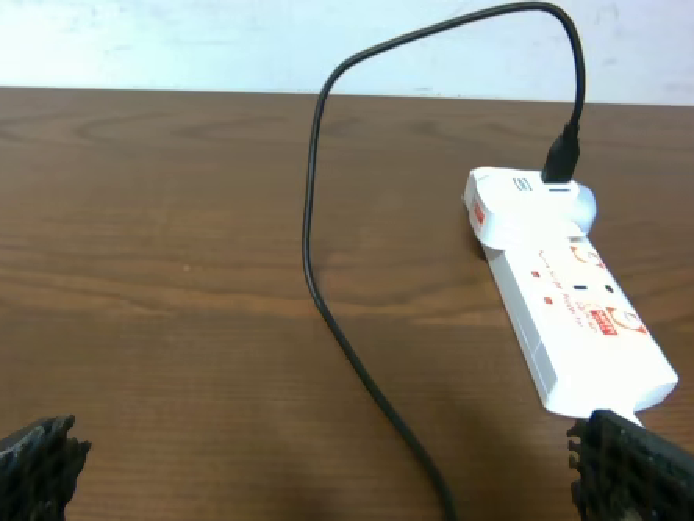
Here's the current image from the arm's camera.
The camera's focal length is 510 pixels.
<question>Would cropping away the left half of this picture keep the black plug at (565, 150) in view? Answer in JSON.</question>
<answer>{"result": "yes"}</answer>
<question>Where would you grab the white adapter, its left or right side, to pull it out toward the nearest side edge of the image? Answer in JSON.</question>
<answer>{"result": "right"}</answer>
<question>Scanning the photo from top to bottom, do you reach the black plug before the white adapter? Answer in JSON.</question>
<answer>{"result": "yes"}</answer>
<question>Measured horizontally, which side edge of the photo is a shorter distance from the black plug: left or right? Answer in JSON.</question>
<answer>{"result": "right"}</answer>
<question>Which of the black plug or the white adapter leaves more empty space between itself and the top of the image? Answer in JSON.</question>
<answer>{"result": "the white adapter"}</answer>
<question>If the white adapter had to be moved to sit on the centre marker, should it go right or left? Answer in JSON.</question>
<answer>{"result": "left"}</answer>
